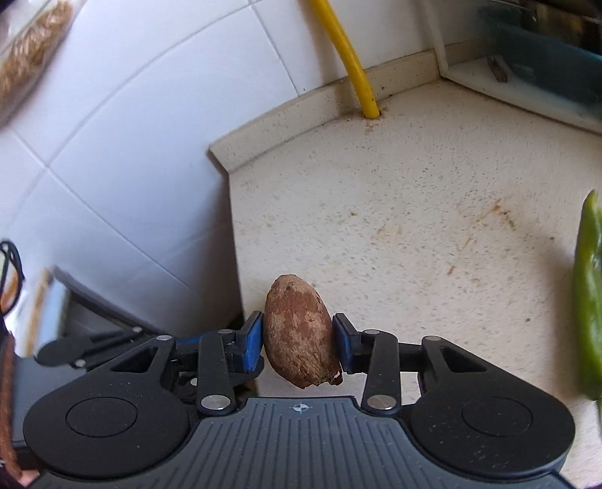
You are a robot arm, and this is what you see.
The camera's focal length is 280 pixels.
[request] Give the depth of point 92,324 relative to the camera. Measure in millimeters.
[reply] 506 millimeters
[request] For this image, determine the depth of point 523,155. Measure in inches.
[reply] 7.3 inches
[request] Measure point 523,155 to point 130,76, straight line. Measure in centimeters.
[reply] 40.0 centimeters
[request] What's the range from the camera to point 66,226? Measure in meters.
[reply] 0.321 meters
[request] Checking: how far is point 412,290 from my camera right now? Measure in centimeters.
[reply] 17.0 centimeters
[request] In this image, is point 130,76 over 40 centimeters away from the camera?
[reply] no
